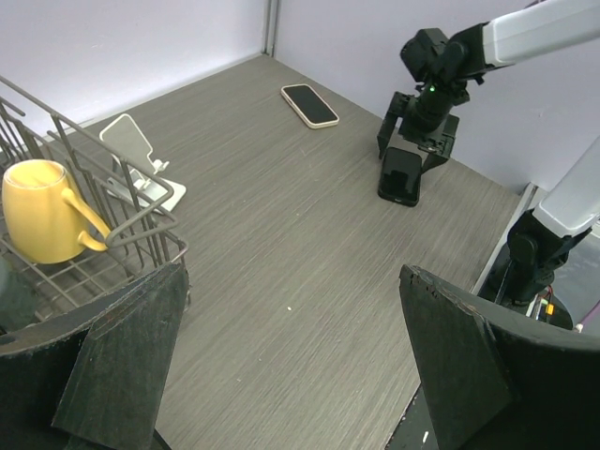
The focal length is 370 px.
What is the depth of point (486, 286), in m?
0.573
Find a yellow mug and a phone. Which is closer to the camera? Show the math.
Yellow mug: at (42, 211), depth ≈ 39.0 cm
Phone: at (402, 179), depth ≈ 69.3 cm
Comparison: 39.0 < 69.3
Closer: yellow mug
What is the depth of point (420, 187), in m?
0.707
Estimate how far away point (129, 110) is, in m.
0.719
